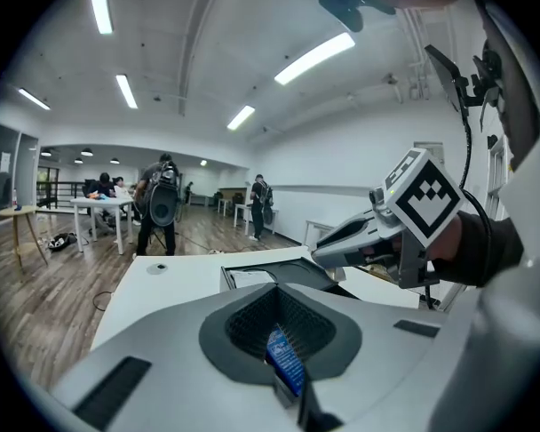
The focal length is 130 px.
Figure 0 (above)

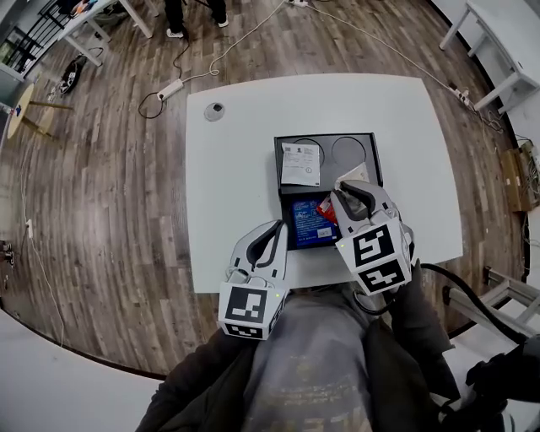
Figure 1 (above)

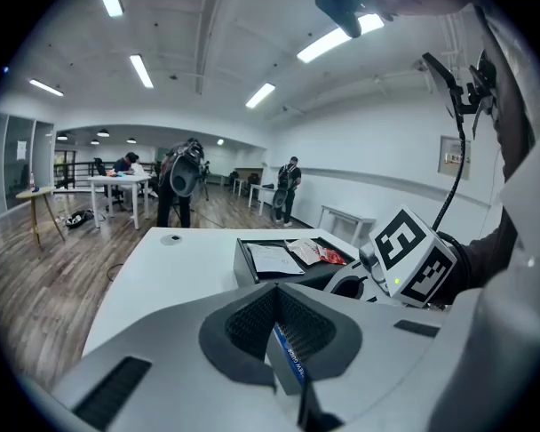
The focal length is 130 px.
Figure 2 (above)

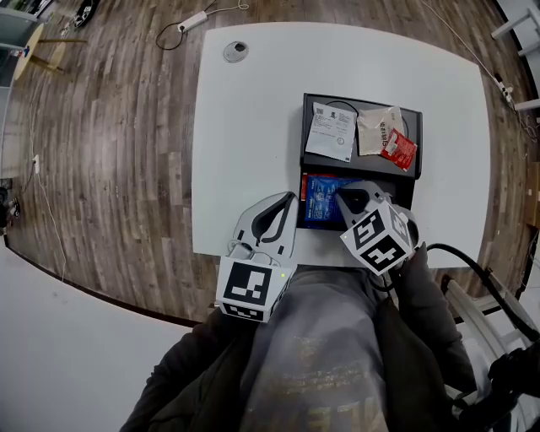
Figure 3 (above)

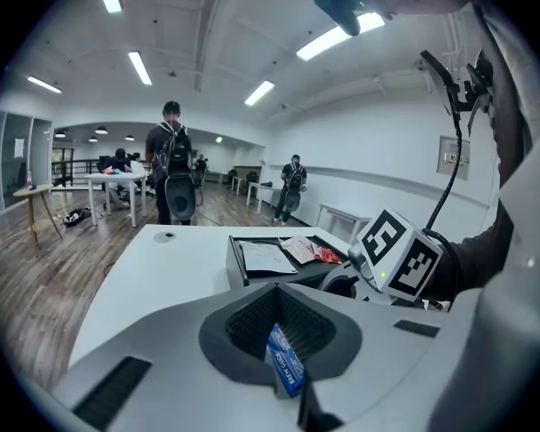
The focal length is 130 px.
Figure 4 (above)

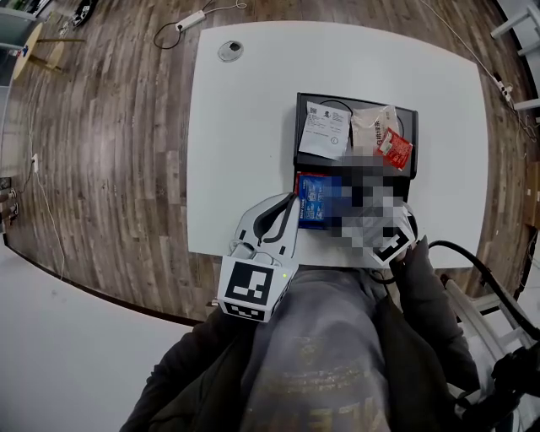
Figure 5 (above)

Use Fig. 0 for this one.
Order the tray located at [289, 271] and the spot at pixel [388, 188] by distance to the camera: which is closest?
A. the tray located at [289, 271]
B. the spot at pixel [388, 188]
B
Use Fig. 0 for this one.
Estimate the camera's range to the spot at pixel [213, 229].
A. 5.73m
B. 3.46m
B
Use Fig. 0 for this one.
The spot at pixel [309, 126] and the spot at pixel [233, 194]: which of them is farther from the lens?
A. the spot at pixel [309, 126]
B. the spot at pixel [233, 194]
B
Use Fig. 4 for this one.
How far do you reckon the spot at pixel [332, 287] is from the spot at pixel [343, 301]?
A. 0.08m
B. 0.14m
B
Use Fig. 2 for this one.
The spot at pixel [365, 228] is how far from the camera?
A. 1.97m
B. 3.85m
A
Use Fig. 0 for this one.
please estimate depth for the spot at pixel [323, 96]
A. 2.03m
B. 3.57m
A
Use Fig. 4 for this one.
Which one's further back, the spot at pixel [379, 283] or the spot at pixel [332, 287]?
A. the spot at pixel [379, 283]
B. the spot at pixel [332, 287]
B
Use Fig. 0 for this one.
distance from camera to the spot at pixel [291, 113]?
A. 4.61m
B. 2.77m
B
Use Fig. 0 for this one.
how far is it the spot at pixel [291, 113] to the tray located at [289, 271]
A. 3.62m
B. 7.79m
A
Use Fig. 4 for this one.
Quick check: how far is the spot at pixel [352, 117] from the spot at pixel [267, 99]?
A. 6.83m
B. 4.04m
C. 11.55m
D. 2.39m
D
